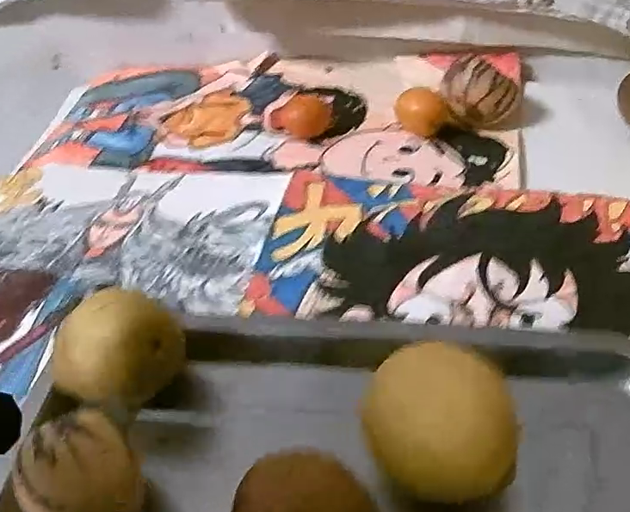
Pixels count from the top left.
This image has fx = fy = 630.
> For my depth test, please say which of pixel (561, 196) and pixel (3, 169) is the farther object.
I think pixel (3, 169).
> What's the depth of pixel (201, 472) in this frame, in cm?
About 25.9 cm.
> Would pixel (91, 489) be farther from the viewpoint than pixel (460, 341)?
no
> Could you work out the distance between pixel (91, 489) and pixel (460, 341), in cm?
The distance is about 16.8 cm.
